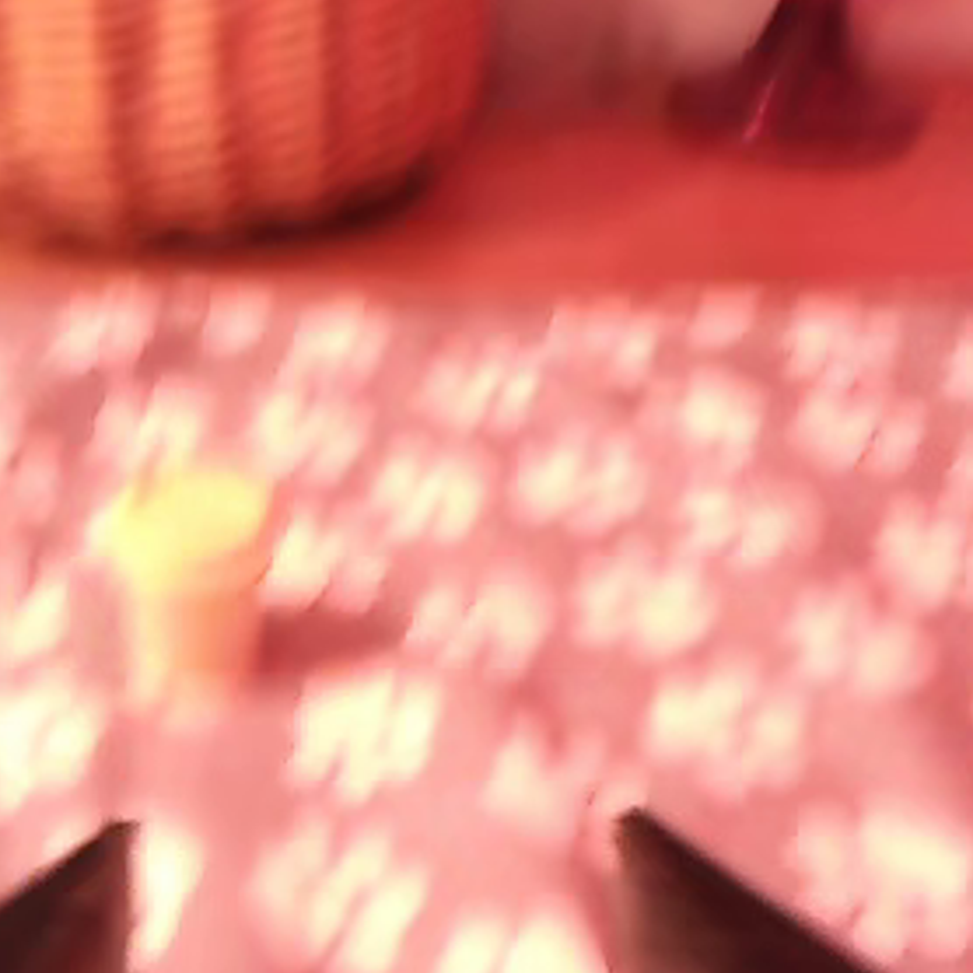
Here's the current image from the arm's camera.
Query: width of the coffee capsule?
Options: 3 cm | 5 cm
Result: 3 cm
Query: In this picture, how far from the camera is the soft cloth?
Options: 57 cm | 35 cm
Result: 35 cm
Query: How long is the coffee capsule physically?
Options: 33 cm | 18 cm | 9 cm | 5 cm
Result: 5 cm
